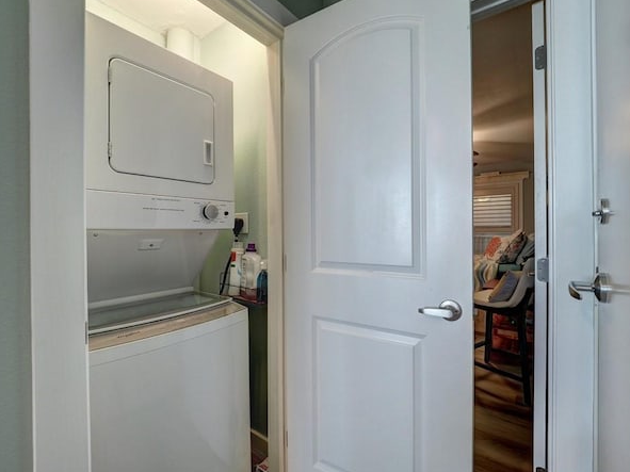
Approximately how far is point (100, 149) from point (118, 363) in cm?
72

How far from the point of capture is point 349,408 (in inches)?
46.1

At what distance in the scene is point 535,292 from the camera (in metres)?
1.00

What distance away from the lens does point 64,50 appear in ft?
2.11

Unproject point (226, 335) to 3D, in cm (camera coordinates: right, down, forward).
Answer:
(-37, 42, 127)

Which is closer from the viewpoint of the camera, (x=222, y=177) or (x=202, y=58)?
(x=222, y=177)

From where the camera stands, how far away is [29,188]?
2.01 ft

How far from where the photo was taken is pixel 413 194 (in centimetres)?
102

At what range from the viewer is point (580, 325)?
2.91 ft

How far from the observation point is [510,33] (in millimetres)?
1843

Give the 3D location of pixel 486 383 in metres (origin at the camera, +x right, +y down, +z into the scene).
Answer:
(1.37, 1.17, 2.34)

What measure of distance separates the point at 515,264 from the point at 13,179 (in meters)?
3.42

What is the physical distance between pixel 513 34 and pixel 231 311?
2347 millimetres

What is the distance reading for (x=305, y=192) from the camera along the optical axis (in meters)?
1.26

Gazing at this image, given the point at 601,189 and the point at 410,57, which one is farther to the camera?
the point at 410,57

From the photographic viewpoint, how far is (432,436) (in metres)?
0.99

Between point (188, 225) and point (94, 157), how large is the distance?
400 millimetres

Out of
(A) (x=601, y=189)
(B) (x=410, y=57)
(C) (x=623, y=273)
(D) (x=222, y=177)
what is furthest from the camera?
(D) (x=222, y=177)

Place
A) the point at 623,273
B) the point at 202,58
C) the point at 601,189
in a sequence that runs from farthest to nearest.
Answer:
the point at 202,58 → the point at 601,189 → the point at 623,273

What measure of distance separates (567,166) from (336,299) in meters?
0.89

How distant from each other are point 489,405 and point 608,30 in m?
2.20

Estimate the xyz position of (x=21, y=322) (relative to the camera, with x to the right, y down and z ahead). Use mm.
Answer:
(-583, 171, 608)
